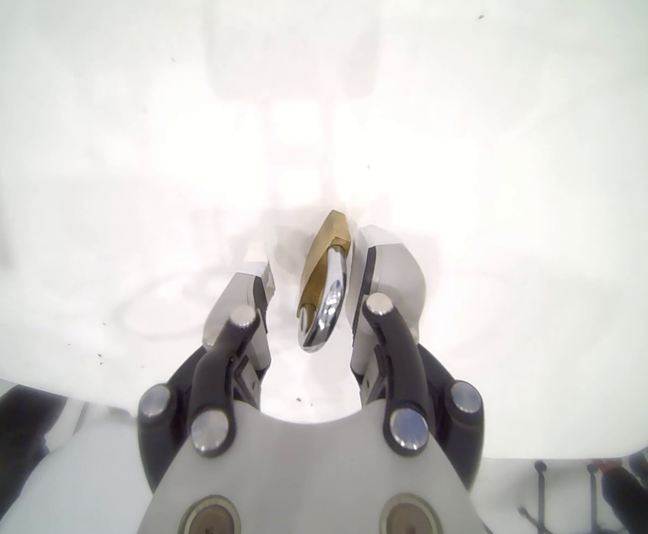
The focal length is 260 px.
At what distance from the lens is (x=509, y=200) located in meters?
0.128

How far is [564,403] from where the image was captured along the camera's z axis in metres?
0.210

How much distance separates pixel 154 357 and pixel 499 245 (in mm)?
236

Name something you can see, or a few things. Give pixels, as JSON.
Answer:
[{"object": "brass padlock", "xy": [323, 257]}]

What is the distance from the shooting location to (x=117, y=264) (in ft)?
0.490

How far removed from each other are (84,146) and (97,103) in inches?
0.89

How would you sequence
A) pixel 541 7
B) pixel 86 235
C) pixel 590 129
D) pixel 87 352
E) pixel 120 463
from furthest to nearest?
pixel 120 463, pixel 87 352, pixel 86 235, pixel 590 129, pixel 541 7

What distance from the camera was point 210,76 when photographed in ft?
0.338

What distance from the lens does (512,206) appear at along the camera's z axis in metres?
0.130

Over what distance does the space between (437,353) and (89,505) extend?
350 millimetres

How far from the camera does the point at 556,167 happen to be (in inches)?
4.70

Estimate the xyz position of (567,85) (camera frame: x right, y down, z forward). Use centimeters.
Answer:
(10.5, -7.8, 10.2)

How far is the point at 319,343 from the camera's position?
3.55 inches

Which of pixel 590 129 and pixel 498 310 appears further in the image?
pixel 498 310

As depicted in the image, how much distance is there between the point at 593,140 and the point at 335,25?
0.128 metres

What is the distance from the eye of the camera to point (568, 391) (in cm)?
20.1

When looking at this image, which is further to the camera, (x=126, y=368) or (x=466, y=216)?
(x=126, y=368)

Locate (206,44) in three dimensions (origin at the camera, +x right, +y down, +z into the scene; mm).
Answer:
(-47, -90, 97)
